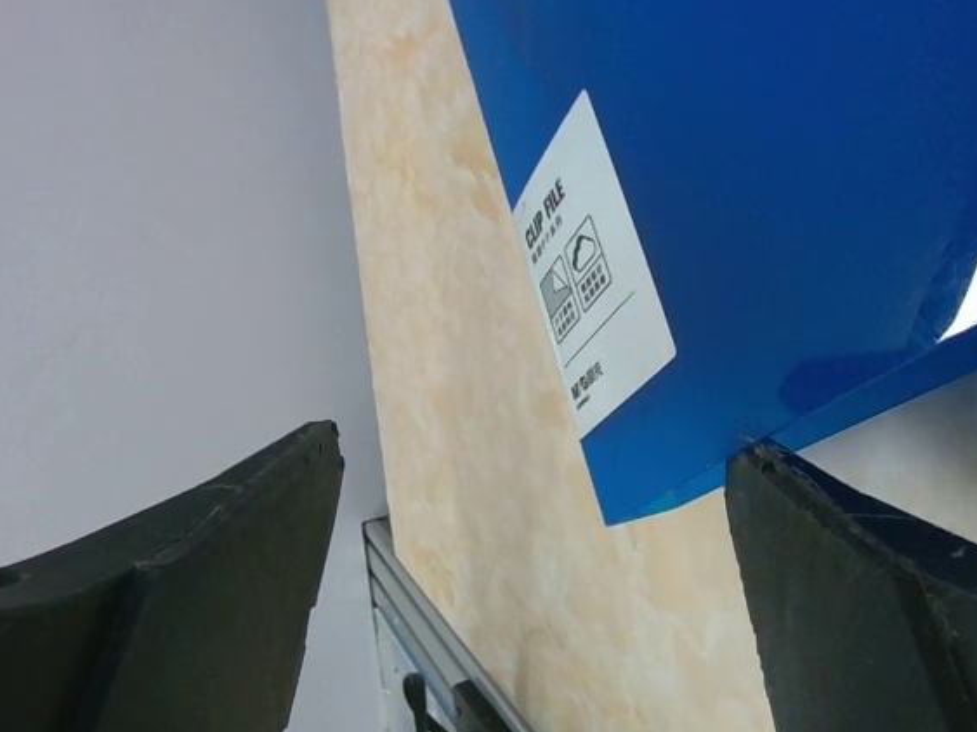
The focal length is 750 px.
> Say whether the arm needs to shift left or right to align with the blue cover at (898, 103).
right
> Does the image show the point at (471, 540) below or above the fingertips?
below
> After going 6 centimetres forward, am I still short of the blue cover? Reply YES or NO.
NO
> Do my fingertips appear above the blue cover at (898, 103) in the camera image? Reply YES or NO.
NO
